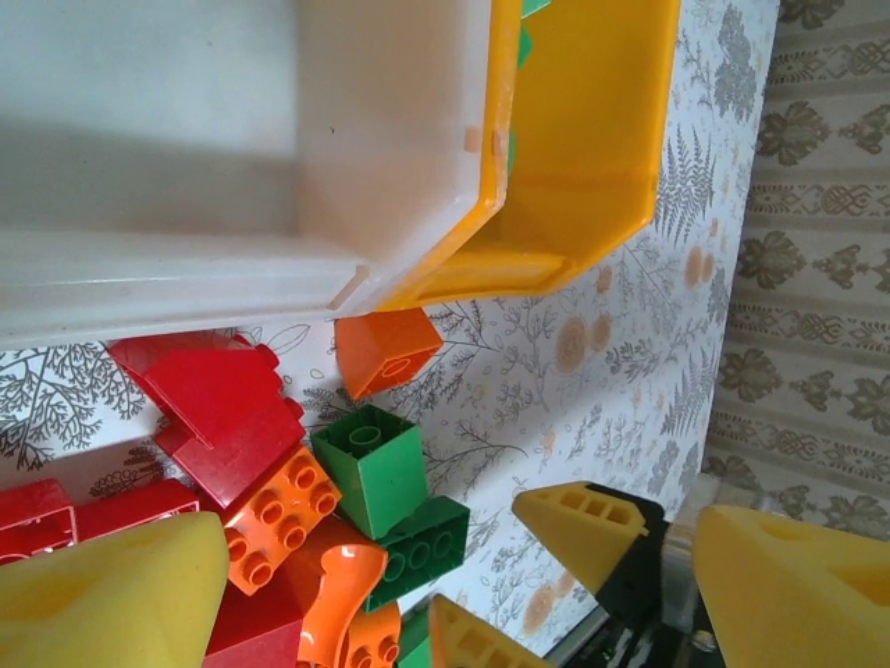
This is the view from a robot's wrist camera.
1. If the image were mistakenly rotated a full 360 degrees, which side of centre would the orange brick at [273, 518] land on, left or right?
Left.
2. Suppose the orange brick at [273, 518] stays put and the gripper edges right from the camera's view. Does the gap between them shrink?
No.
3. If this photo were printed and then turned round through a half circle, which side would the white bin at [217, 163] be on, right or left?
Right.
